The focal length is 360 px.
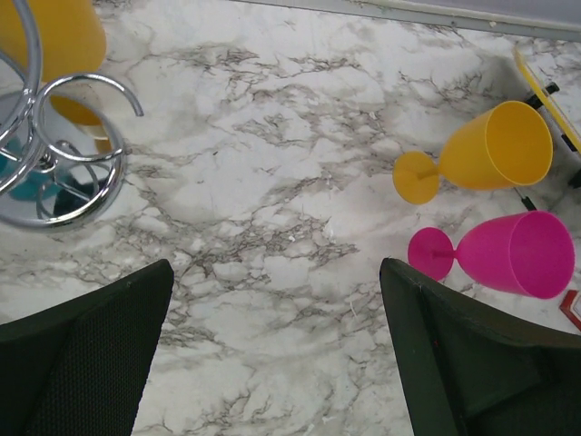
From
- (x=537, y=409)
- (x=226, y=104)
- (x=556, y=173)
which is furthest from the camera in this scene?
(x=556, y=173)

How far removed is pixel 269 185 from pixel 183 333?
196 mm

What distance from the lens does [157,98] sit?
40.7 centimetres

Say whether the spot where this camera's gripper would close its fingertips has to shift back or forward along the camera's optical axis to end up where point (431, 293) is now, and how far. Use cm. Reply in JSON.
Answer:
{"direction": "back", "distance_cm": 4.8}

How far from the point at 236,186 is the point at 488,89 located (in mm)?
427

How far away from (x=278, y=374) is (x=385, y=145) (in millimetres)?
326

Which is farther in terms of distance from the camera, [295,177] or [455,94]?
[455,94]

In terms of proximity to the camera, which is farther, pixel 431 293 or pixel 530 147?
pixel 530 147

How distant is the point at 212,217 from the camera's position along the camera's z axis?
0.412 m

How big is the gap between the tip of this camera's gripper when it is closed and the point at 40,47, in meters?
0.149

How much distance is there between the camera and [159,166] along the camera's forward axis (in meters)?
0.401

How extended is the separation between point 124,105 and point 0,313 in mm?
247

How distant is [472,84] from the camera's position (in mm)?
543

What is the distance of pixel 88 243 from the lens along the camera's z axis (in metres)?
0.373

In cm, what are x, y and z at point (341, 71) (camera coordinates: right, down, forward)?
(6.5, -20.5, 48.0)

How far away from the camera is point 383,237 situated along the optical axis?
47.3 centimetres

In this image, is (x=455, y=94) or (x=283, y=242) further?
(x=455, y=94)

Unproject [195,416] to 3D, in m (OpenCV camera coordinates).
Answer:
(-0.108, 0.212, 0.387)

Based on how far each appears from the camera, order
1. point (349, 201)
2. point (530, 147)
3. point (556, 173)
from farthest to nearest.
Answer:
point (556, 173) > point (349, 201) > point (530, 147)

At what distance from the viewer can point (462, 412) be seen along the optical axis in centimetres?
8.1

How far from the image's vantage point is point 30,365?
67 millimetres

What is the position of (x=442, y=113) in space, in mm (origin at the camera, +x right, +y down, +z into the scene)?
(219, -160, 521)

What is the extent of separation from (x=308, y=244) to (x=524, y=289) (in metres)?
0.230

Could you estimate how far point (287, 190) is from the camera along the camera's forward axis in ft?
1.448

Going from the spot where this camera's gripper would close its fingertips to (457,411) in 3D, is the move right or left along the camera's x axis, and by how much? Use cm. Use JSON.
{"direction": "right", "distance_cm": 4.6}

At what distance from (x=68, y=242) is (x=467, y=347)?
1.307 feet

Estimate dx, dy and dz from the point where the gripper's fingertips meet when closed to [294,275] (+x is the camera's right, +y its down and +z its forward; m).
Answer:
(0.008, 0.046, 0.285)
